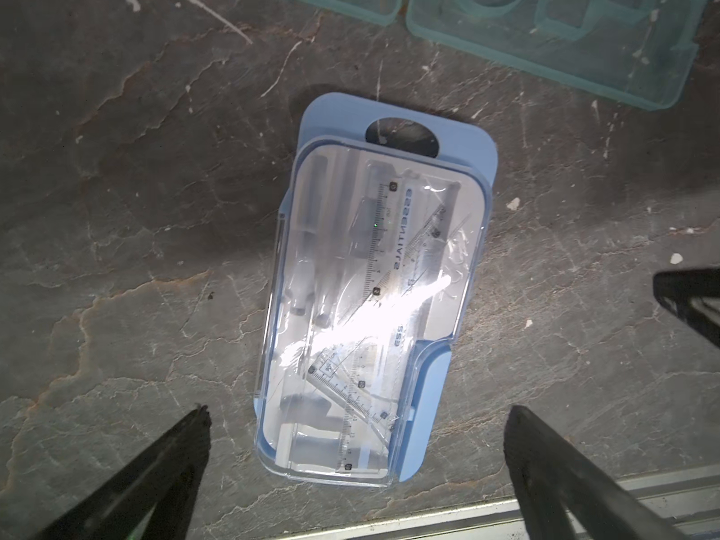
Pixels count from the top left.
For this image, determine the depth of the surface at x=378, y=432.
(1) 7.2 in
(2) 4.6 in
1
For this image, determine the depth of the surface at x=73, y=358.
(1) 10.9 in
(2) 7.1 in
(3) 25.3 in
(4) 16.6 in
2
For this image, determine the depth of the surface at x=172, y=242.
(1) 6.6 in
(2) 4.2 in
1
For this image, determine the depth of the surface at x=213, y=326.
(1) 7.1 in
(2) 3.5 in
1
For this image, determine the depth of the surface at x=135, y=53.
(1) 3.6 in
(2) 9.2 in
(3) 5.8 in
3
